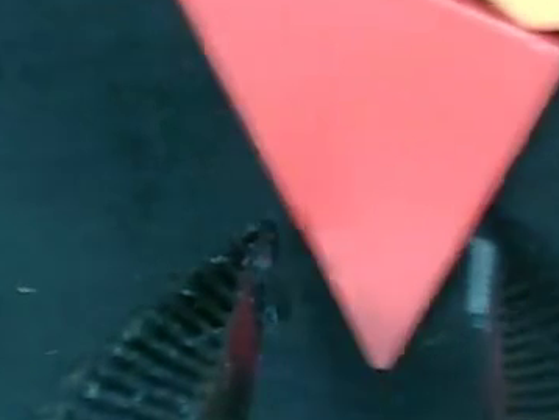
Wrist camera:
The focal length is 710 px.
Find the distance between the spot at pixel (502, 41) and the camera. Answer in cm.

Along the camera's viewing axis, the spot at pixel (502, 41) is 9.9 centimetres out.

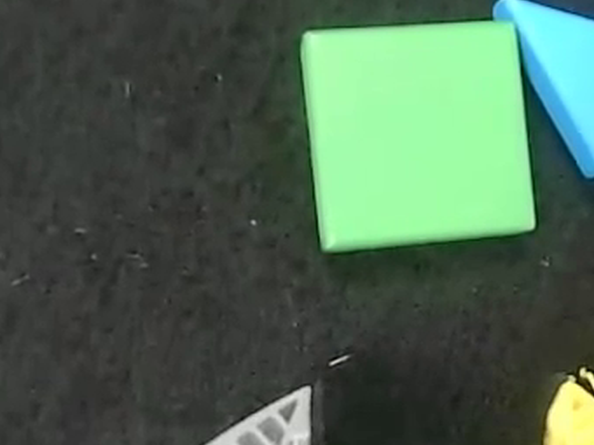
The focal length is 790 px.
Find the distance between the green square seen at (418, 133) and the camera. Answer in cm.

Along the camera's viewing axis, the green square seen at (418, 133) is 13.4 centimetres out.

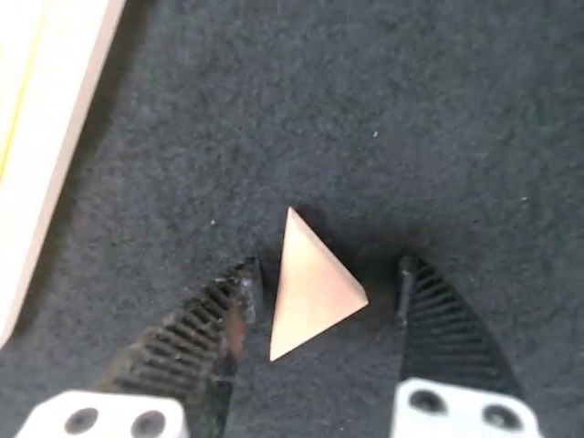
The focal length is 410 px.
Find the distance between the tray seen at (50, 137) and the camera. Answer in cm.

Along the camera's viewing axis, the tray seen at (50, 137) is 9.5 centimetres out.

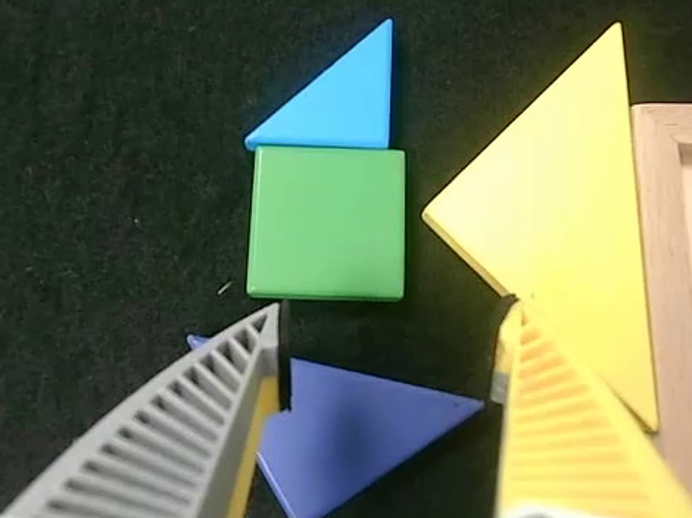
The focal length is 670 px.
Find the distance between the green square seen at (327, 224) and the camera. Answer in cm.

Along the camera's viewing axis, the green square seen at (327, 224) is 15.3 centimetres out.

